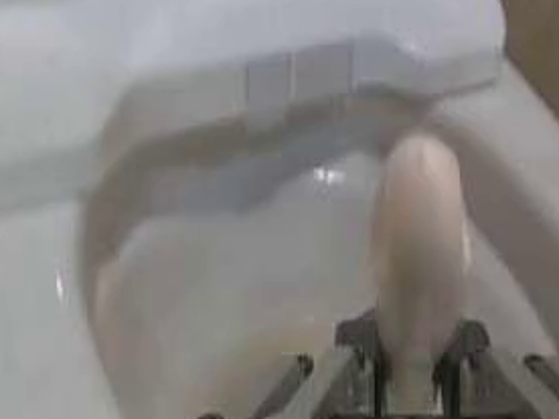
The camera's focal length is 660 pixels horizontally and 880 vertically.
Input: Is the gap between the camera and the surface at (142, 304) smaller than 200 millimetres?
(A) Yes
(B) No
Output: (B)
Input: Calculate the distance from the surface at (280, 231) to the surface at (142, 304).
(A) 465 millimetres
(B) 223 millimetres
(C) 107 millimetres
Output: (C)
Input: Which sits in front relative to the camera, the surface at (205, 324) or the surface at (215, 88)?
(A) the surface at (215, 88)
(B) the surface at (205, 324)
Output: (A)
Input: Depth reading at the surface at (468, 124)?
(A) 451 millimetres
(B) 955 millimetres
(C) 213 millimetres
(D) 101 millimetres
Output: (A)
Input: distance camera the surface at (349, 156)
(A) 275 millimetres
(B) 147 millimetres
(C) 514 millimetres
Output: (C)
